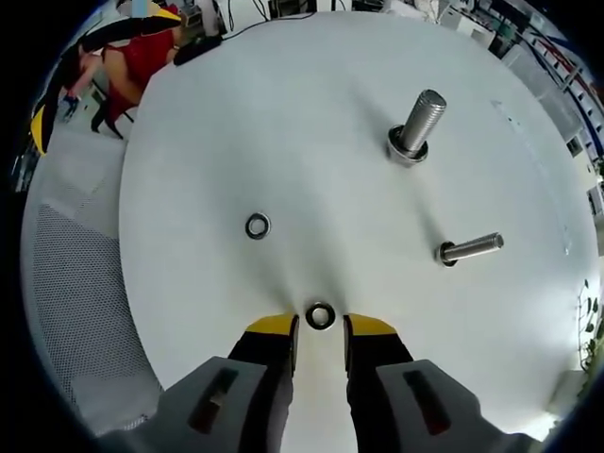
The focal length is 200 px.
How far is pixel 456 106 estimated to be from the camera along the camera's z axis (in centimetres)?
17.2

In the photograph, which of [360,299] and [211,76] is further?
[211,76]

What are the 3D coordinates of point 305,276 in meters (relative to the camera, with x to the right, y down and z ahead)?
(-0.004, 0.032, 0.133)

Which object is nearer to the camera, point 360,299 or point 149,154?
point 360,299

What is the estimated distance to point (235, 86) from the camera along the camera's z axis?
0.189 metres

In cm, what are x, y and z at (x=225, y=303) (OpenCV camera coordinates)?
(-6.3, 5.4, 13.0)

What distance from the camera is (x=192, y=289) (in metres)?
0.134

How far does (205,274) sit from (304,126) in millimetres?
150

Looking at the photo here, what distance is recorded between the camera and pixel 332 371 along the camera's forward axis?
11.5cm

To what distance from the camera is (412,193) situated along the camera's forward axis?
144 mm

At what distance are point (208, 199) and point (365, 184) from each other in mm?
128

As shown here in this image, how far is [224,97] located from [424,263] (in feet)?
0.875

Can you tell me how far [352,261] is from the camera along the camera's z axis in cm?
13.4

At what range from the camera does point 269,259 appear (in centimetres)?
13.7

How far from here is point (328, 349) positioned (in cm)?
12.0

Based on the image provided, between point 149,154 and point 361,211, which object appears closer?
point 361,211

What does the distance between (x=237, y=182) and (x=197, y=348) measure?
0.464 feet
